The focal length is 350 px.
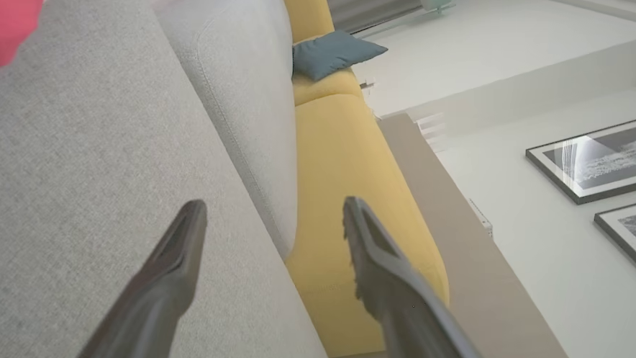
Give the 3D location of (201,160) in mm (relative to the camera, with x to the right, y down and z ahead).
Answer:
(-122, -19, 354)

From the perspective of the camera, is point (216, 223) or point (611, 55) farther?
point (611, 55)

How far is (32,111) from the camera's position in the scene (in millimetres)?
167

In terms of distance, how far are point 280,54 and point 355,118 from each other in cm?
40.4

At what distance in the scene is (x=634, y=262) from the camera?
131.6 centimetres

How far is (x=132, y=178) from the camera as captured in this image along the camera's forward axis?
23.3 cm

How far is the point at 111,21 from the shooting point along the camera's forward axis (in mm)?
266

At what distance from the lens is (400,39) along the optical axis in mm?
3116

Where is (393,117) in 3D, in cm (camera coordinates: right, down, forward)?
(41.8, -34.6, 205.3)

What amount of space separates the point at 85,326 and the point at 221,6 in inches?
32.72

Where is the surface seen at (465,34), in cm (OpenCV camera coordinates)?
(108.4, -107.1, 273.8)

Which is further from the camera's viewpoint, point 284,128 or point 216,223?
point 284,128

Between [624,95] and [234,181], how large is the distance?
8.052 feet

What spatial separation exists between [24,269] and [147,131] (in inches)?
5.86

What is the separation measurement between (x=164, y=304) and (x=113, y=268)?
0.512 ft

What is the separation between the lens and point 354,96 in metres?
1.728

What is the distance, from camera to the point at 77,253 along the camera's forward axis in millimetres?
172

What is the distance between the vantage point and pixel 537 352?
898 millimetres

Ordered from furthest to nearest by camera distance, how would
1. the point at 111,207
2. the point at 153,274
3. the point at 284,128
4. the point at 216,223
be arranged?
1. the point at 284,128
2. the point at 216,223
3. the point at 111,207
4. the point at 153,274

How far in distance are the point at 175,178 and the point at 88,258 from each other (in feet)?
0.396

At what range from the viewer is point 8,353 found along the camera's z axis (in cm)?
12.8

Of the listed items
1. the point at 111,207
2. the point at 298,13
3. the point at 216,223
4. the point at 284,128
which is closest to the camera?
the point at 111,207

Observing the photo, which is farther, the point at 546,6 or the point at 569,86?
the point at 546,6
